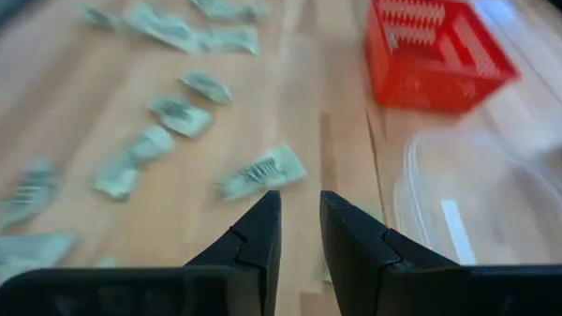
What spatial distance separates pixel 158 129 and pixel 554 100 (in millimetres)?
403

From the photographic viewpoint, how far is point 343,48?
0.35 m

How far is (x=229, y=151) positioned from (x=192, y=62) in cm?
12.0

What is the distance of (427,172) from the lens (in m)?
0.24

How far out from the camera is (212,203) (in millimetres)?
204

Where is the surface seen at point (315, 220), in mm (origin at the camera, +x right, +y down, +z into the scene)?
(23, 42, 205)

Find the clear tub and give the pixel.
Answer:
[467,214]

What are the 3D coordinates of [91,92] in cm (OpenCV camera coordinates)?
(-16.1, -5.6, 25.6)

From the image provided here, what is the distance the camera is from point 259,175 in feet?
0.69

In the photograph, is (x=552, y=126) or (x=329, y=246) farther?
(x=552, y=126)

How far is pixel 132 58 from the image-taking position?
0.29 metres

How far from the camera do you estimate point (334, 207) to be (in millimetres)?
91

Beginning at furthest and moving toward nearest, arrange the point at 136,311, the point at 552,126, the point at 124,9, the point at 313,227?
the point at 124,9, the point at 552,126, the point at 313,227, the point at 136,311

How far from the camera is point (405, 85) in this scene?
0.27 metres

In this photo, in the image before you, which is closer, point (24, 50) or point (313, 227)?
point (313, 227)

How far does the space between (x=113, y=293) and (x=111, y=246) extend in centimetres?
16.7

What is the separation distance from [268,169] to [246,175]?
16 mm

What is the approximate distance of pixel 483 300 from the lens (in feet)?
0.12
